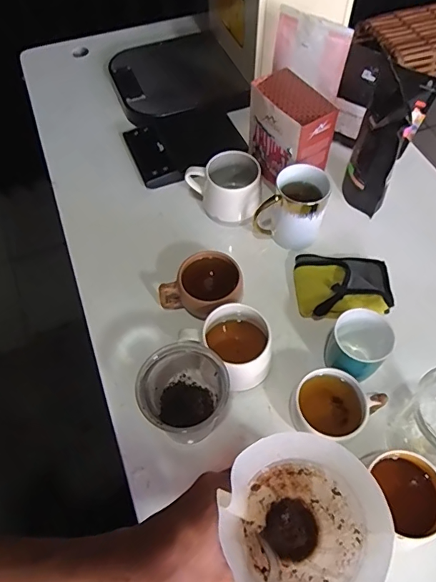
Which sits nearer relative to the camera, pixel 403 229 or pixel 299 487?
pixel 299 487

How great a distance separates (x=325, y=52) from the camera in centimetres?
62.3

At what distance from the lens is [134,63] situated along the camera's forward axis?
0.812m

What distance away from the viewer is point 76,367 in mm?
1545

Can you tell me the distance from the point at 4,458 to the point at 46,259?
27.96 inches

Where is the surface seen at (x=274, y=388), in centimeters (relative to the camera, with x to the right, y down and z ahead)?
(6.8, 11.8, 54.0)

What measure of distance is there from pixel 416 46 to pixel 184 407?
1711mm

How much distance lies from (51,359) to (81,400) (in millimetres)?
180

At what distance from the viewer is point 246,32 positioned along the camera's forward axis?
73.1 cm

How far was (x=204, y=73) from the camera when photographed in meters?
0.785

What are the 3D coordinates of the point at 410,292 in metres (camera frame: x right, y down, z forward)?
(0.264, 0.001, 0.611)

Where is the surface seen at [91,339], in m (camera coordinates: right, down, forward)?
(-0.164, 0.063, 0.580)

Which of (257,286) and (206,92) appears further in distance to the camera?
(206,92)

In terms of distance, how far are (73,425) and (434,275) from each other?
47.70 inches

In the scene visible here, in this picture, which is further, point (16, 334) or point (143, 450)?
point (16, 334)

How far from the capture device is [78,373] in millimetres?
1541

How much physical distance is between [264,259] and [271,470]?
35.9 cm

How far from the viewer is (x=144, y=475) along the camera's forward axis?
1.610 ft

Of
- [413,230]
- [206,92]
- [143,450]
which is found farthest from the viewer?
[206,92]

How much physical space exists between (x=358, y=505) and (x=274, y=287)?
13.12 inches

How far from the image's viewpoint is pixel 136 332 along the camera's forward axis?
58.3 centimetres

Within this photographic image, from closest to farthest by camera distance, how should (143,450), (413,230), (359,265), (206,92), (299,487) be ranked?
(299,487) → (143,450) → (359,265) → (413,230) → (206,92)

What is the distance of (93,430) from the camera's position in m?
1.435
